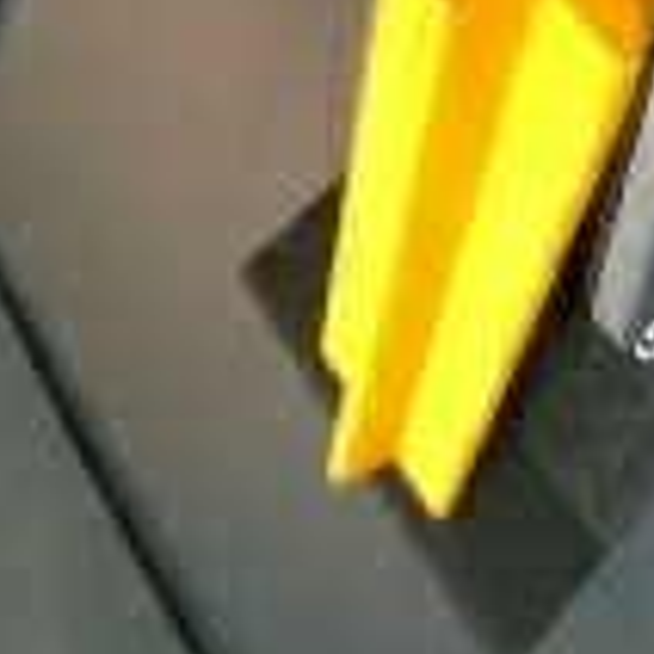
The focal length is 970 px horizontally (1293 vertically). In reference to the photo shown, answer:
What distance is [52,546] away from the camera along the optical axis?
1.274 ft

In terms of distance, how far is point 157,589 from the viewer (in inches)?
15.29

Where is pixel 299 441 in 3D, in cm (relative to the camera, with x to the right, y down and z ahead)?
(-0.9, 3.0, 34.4)

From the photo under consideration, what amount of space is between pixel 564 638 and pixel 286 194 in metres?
0.141

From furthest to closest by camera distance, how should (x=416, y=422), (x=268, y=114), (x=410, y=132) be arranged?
(x=268, y=114) → (x=416, y=422) → (x=410, y=132)

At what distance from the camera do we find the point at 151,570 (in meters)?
0.394

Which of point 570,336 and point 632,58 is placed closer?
point 632,58

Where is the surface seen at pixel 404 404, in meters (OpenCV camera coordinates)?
(0.020, 0.015, 0.253)

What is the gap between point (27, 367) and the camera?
1.350 feet

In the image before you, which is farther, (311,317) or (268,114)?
(268,114)

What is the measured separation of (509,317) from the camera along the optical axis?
201 millimetres

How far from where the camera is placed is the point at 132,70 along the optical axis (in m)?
0.368

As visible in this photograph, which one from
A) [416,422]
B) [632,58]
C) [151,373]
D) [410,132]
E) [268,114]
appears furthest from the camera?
[151,373]

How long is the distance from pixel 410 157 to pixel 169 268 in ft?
0.686

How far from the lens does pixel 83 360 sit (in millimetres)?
403

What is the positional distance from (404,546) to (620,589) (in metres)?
0.073

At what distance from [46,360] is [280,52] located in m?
0.159

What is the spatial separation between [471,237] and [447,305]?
2.2 centimetres

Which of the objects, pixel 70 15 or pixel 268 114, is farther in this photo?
pixel 70 15

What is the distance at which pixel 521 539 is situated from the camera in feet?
0.912

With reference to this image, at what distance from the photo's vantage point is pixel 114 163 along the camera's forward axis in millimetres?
380

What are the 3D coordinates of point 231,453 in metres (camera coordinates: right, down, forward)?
(-0.035, 0.035, 0.363)
